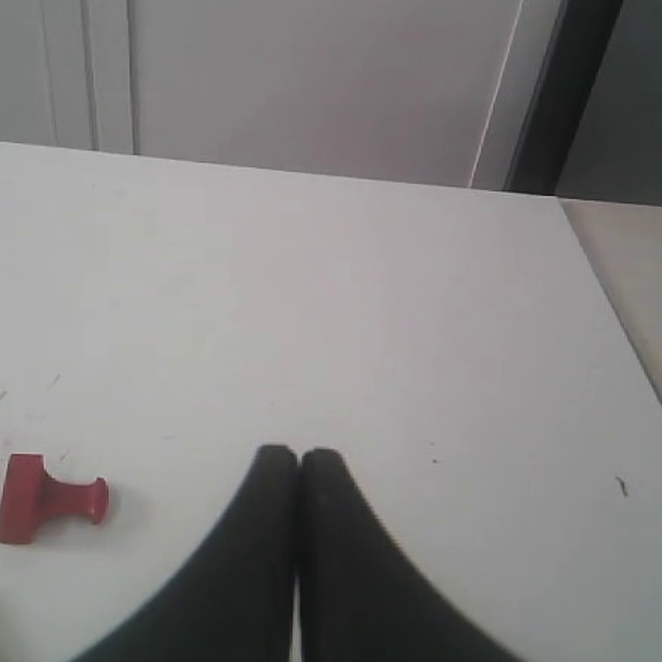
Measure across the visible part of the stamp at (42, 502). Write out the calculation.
Actual size ≈ 5.4 cm
Opposite edges: (2, 495), (106, 515)
Size in pixels = sqrt((106 - 2)^2 + (515 - 495)^2) = 106 px
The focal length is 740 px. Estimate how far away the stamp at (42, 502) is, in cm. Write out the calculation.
Depth = focal length * actual size / size in pixels = 740 * 5.4 / 106 = 37.7 cm
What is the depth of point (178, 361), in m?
0.51
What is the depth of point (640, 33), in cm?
81.7
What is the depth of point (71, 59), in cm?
85.4
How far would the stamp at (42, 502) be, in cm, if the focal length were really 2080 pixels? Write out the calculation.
Depth = focal length * actual size / size in pixels = 2080 * 5.4 / 106 = 106.0 cm
